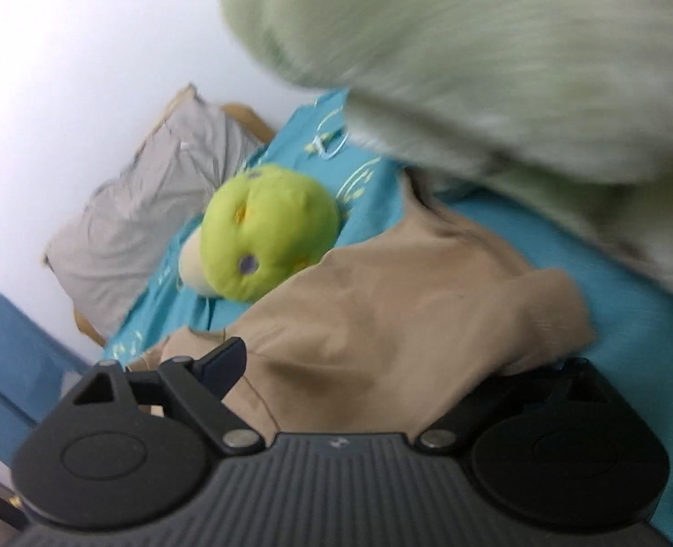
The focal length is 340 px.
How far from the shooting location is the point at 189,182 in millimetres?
744

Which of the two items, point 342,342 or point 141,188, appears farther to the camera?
point 141,188

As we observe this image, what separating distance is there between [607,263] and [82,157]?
1.18m

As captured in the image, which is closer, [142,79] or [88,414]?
[88,414]

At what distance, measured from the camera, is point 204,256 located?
0.863 ft

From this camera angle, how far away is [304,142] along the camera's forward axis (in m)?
0.57

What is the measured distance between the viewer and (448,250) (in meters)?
0.13

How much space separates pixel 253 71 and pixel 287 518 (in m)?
1.14

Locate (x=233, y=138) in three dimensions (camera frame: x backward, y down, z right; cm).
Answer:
(-78.8, -34.5, -26.7)

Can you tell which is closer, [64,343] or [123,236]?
[123,236]

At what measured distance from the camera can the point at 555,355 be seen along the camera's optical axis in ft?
0.27

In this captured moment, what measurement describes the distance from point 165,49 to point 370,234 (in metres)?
1.04

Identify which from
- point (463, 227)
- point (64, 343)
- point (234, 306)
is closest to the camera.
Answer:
point (463, 227)

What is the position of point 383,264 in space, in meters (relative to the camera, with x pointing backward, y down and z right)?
(-0.151, -0.004, 0.021)

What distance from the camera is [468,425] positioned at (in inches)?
2.43

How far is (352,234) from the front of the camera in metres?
0.23

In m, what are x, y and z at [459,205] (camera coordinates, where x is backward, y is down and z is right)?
(-0.172, -0.037, 0.067)

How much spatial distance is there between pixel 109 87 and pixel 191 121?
0.37 m

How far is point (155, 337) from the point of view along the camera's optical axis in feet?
1.39

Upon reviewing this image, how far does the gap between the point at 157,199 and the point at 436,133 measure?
0.79m

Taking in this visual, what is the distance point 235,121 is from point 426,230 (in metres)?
0.84

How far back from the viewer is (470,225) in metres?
0.13

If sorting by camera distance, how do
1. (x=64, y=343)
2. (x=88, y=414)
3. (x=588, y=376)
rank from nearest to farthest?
(x=88, y=414) < (x=588, y=376) < (x=64, y=343)
